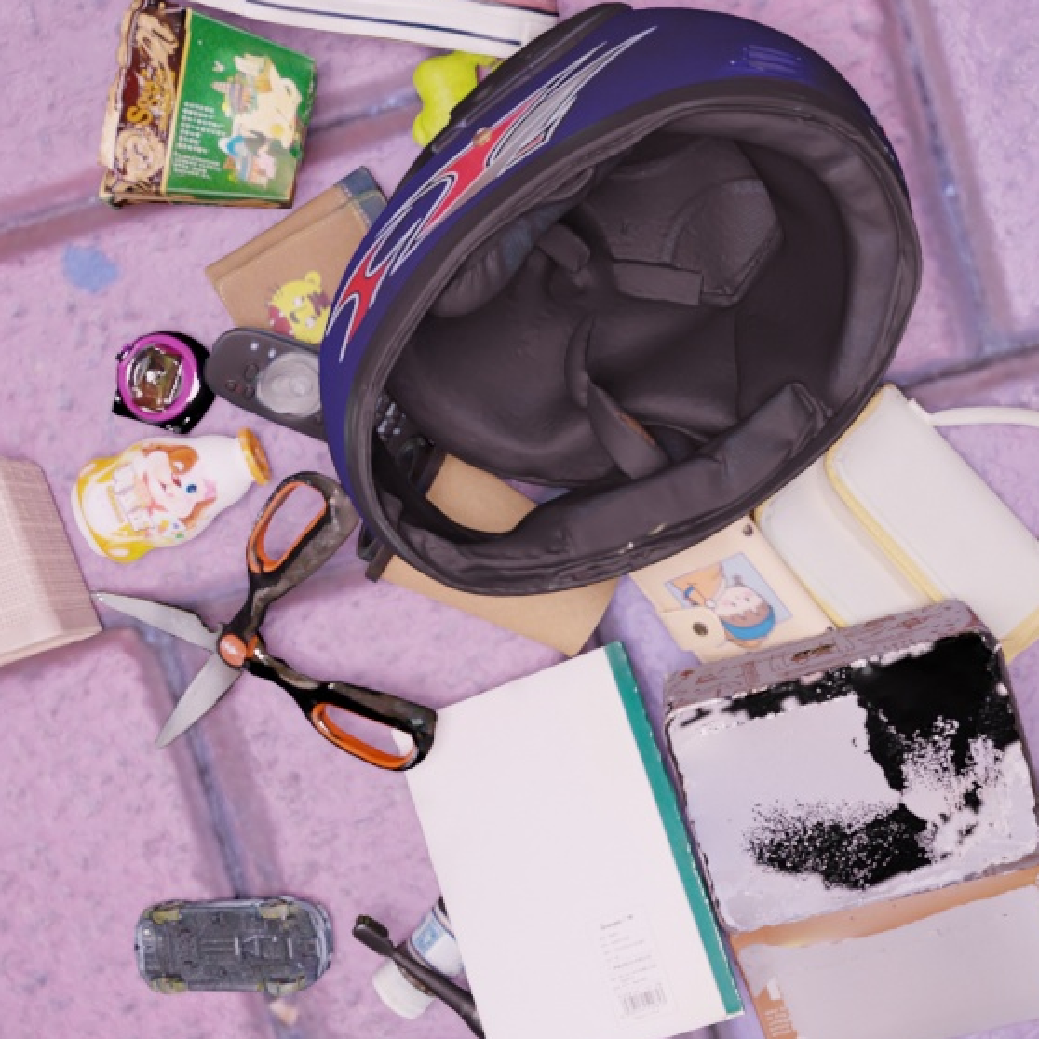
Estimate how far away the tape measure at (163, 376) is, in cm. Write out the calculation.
Edges: (173, 331), (173, 432)
Actual size parallel to the image plane ≈ 5.9 cm
Size in pixels = 432 - 331 = 101 px
Focal length ≈ 1710 px
Depth = focal length * actual size / size in pixels = 1710 * 5.9 / 101 = 99.9 cm
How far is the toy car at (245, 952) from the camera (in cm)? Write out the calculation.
Edges: (134, 949), (333, 940)
Actual size parallel to the image plane ≈ 11.7 cm
Size in pixels = sqrt((333 - 134)^2 + (949 - 940)^2) = 199 px
Depth = focal length * actual size / size in pixels = 1710 * 11.7 / 199 = 100.5 cm
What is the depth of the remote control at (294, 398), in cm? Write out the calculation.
Edges: (205, 361), (432, 449)
Actual size parallel to the image plane ≈ 13.9 cm
Size in pixels = sqrt((432 - 205)^2 + (449 - 361)^2) = 243 px
Depth = focal length * actual size / size in pixels = 1710 * 13.9 / 243 = 97.8 cm
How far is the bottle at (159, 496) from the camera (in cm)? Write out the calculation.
Edges: (78, 526), (265, 452)
Actual size parallel to the image plane ≈ 11.6 cm
Size in pixels = sqrt((265 - 78)^2 + (526 - 452)^2) = 201 px
Depth = focal length * actual size / size in pixels = 1710 * 11.6 / 201 = 98.7 cm
